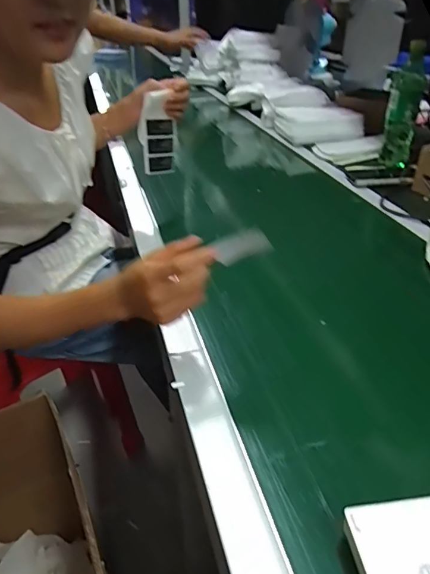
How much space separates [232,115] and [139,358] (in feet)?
3.355

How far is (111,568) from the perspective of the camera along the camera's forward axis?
3.495 feet

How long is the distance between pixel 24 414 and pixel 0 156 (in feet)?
1.355

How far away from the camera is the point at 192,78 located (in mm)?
1861

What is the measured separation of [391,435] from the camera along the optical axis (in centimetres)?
75.5

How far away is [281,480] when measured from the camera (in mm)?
361

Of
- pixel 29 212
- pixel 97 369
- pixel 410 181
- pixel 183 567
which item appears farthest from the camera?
pixel 97 369

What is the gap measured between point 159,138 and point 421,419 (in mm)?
674

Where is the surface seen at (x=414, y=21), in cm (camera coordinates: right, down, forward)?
(68.9, -91.5, 156.3)

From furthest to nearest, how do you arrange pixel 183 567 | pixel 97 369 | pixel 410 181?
pixel 97 369 → pixel 183 567 → pixel 410 181

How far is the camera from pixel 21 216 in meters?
0.755

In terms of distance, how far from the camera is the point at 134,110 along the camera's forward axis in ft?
2.887

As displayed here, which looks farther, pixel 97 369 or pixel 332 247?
pixel 97 369

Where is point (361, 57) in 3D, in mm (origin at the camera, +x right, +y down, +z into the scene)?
(549, -858, 1686)

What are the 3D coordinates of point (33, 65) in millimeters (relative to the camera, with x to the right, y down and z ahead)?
(-255, -311, 624)

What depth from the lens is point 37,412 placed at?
73.2cm

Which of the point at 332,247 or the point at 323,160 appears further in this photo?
the point at 332,247

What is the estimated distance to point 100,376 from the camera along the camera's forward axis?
1.514 metres

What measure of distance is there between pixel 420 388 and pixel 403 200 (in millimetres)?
368

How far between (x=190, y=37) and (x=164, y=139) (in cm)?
138.6

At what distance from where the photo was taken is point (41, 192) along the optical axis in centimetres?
68.0

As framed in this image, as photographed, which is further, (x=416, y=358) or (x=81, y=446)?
(x=81, y=446)

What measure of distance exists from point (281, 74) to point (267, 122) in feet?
1.247
